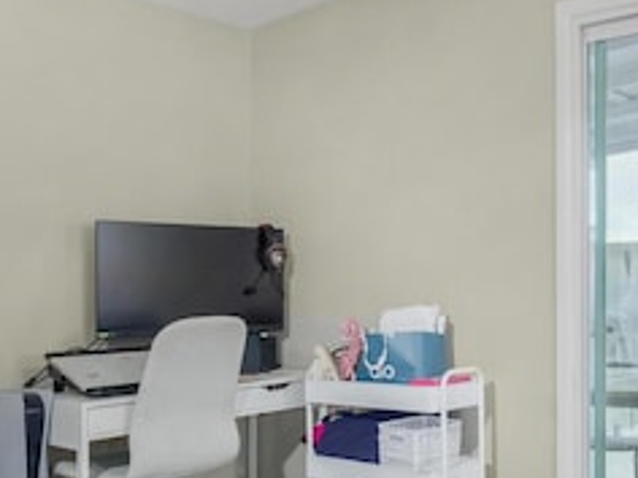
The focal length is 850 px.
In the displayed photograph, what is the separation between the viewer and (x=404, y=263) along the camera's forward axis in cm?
333

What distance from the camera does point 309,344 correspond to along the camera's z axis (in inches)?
147

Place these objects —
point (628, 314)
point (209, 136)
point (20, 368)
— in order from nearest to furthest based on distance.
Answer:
point (628, 314) < point (20, 368) < point (209, 136)

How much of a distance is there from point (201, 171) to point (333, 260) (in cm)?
70

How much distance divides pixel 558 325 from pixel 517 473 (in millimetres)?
569

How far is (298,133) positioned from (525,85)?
3.90 ft

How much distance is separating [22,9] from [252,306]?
1.35 meters

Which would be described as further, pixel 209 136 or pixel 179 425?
pixel 209 136

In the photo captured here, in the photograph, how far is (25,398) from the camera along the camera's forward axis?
117 inches

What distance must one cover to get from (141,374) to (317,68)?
57.9 inches

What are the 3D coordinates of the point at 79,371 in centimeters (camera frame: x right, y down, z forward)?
(-75, 44, 301)

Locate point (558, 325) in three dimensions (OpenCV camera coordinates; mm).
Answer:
(815, 294, 2778)

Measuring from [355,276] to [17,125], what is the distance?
131cm

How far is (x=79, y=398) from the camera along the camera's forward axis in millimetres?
2948

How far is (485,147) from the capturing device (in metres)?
3.05

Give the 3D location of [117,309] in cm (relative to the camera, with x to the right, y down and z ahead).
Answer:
(-70, 26, 334)

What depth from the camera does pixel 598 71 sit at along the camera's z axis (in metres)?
2.80

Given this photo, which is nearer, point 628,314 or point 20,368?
point 628,314

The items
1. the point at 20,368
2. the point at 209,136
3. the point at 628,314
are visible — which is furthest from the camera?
the point at 209,136

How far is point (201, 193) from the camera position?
151 inches

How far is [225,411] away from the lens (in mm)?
3035

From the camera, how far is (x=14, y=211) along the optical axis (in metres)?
3.31
